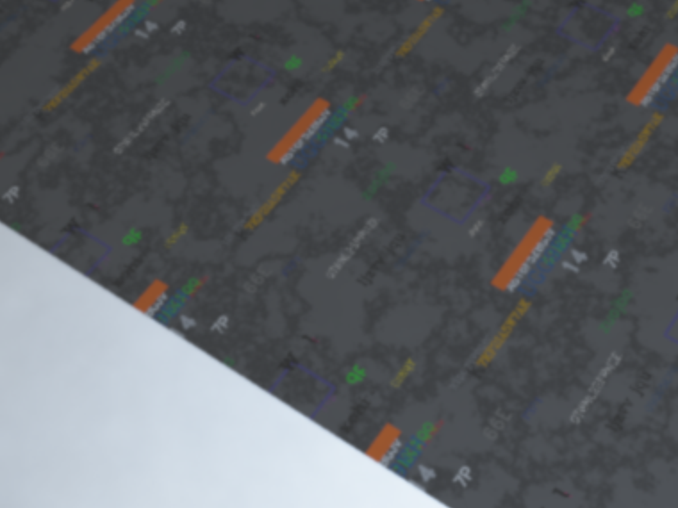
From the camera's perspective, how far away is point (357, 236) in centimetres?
167.2

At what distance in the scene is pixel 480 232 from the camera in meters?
1.667

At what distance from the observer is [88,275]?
65.10 inches

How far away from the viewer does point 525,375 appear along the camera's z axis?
5.062 feet

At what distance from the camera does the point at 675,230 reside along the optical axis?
1.657 meters

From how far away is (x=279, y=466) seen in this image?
53.5cm

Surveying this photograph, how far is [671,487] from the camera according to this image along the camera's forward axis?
1451 mm

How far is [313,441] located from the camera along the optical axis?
0.541m
